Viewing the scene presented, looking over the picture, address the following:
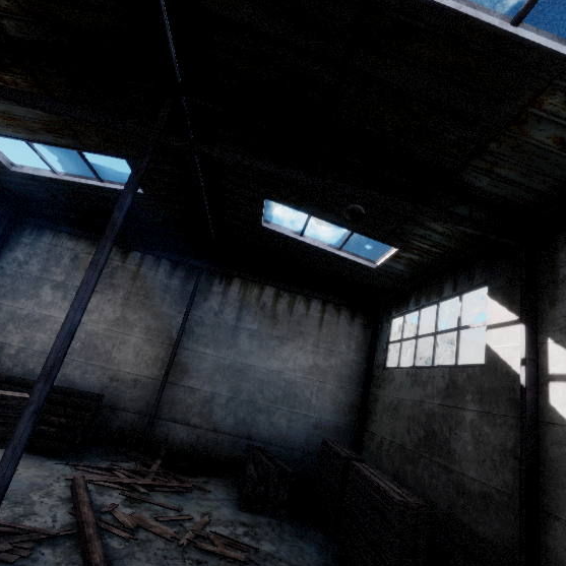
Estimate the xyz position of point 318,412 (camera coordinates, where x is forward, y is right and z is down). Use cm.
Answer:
(1306, 143, 514)

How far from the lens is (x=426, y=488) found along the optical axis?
823cm

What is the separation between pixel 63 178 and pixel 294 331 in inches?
397

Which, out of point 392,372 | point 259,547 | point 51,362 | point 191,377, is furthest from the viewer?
point 191,377

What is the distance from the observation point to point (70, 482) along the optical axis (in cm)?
833

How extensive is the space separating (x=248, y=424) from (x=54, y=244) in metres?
10.8

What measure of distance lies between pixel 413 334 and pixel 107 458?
95.3 ft

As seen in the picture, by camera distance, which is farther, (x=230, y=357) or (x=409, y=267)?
(x=230, y=357)

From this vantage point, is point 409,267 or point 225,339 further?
point 225,339

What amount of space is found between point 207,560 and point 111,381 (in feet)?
26.5

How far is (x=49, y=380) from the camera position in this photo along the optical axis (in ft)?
16.4

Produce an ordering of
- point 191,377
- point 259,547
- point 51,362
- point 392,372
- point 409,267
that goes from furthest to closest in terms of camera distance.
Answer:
point 191,377 → point 392,372 → point 409,267 → point 259,547 → point 51,362

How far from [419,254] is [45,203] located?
1449cm

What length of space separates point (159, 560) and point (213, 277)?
9547 millimetres

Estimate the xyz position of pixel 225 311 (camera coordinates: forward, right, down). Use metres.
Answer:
(13.68, -2.41, 1.19)

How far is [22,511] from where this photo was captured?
21.6 feet

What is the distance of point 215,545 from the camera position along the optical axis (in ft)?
22.5

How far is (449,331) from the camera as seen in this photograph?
898 centimetres

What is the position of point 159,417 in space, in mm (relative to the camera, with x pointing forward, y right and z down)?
(12370, -4620, 5008)

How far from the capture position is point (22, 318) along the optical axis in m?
12.7

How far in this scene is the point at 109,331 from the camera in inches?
510

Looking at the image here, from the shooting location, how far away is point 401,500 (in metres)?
5.81

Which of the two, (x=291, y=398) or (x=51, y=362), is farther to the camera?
(x=291, y=398)
